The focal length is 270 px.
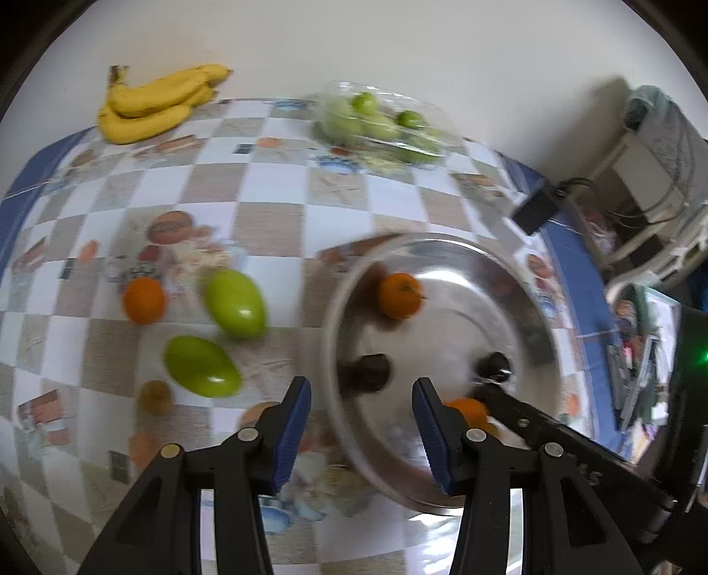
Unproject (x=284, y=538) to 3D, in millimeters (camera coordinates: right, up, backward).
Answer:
(-53, -161, -137)

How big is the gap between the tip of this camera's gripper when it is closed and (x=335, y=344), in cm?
4.9

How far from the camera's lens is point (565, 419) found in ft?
0.774

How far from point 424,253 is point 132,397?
0.274 m

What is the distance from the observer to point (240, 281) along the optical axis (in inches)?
6.70

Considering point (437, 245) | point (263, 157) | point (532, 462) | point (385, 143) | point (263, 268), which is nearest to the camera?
point (532, 462)

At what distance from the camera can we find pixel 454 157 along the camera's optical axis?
14.50 inches

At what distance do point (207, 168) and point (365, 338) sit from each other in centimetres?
25.0

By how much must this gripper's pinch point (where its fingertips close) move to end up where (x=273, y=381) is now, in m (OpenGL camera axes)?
(-0.061, -0.015, -0.053)

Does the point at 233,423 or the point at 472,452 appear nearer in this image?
the point at 472,452

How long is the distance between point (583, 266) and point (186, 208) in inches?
24.18

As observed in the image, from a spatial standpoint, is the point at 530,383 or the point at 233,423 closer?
the point at 233,423

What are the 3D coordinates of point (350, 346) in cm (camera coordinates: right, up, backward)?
(-0.6, -2.6, -19.9)

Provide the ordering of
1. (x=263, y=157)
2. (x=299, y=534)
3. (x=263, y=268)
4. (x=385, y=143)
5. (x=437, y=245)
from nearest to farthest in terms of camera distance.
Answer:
1. (x=299, y=534)
2. (x=263, y=268)
3. (x=437, y=245)
4. (x=263, y=157)
5. (x=385, y=143)

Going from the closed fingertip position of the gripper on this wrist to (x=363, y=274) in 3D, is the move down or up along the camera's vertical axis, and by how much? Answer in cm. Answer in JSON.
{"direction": "up", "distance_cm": 6.2}

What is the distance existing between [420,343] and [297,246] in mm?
135

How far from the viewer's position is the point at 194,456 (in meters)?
0.065

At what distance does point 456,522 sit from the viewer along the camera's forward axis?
0.552ft

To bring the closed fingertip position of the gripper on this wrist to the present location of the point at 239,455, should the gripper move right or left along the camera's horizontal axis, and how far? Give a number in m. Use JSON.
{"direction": "left", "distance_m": 0.034}

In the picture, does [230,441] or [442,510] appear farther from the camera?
[442,510]

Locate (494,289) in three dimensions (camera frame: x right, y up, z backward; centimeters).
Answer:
(14.1, 2.3, -25.7)

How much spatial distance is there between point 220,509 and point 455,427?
7.5 cm

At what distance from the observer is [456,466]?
6.7cm

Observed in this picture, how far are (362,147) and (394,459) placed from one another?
0.346m

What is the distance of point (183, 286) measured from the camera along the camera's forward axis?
188 millimetres

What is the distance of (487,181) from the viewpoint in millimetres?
368

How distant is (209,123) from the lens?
0.272m
